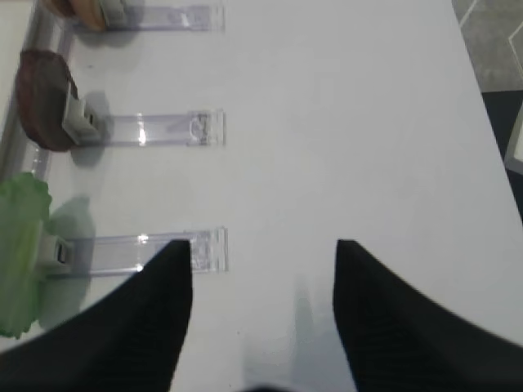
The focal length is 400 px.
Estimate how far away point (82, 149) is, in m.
0.383
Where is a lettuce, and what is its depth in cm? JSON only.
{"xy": [18, 246], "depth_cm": 28.3}
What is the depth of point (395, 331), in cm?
7.4
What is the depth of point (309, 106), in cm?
41.5
